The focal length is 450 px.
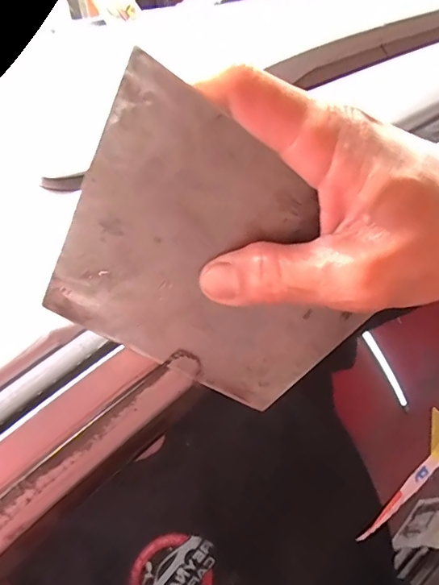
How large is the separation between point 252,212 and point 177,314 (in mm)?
52

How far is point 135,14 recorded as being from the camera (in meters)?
1.252

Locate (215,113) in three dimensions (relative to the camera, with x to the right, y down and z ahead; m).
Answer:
(-0.001, -0.060, 0.150)

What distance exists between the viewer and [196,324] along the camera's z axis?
191 mm

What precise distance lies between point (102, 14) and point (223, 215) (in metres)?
1.354

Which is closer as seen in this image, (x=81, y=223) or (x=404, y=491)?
(x=81, y=223)

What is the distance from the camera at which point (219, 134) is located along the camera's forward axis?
15.5cm

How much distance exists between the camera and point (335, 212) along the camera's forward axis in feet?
0.522

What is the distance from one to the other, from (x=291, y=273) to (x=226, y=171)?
0.043 metres

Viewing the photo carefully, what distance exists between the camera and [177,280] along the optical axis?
7.10 inches

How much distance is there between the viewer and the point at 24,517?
0.167 metres

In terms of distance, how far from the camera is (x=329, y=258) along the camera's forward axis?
0.515 ft

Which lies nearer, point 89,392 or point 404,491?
point 89,392

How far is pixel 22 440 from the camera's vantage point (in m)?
0.172

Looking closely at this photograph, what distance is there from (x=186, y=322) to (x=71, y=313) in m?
0.046

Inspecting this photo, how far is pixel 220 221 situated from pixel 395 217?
0.061m

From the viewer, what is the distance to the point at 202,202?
0.165 meters

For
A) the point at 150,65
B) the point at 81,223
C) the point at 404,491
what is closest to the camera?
the point at 150,65

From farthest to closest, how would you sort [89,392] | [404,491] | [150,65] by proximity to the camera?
[404,491] → [89,392] → [150,65]

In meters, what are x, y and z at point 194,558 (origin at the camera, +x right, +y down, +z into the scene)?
(-0.022, 0.230, 0.390)

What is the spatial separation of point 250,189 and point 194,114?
3.4cm

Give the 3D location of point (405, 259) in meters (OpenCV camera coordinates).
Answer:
(0.063, -0.011, 0.152)

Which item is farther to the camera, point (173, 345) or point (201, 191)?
point (173, 345)
